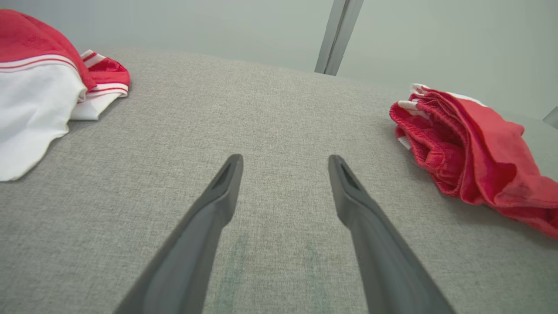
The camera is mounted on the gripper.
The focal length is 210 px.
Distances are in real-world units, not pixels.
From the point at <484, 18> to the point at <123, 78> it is 35.0 in.
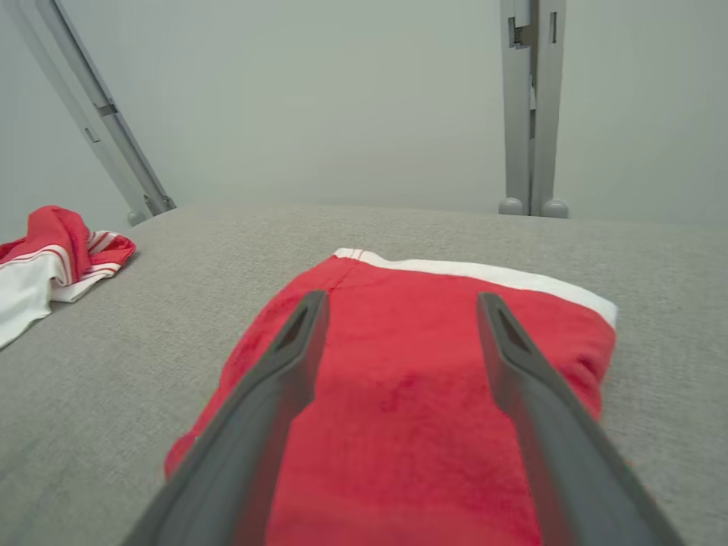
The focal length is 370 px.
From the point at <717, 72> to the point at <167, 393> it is 25.4 in.
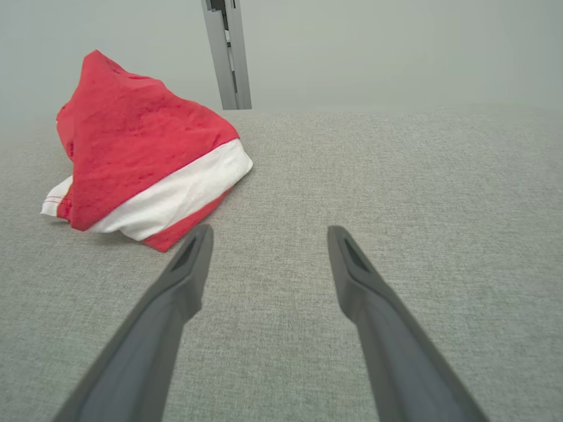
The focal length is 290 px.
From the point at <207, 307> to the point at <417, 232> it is 5.9 in.
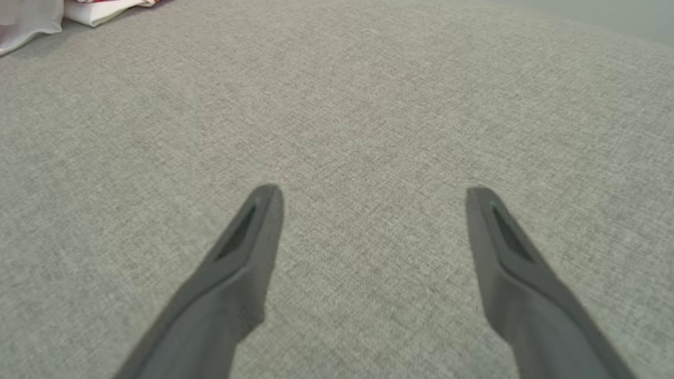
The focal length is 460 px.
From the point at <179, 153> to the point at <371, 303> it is 4.5 in.
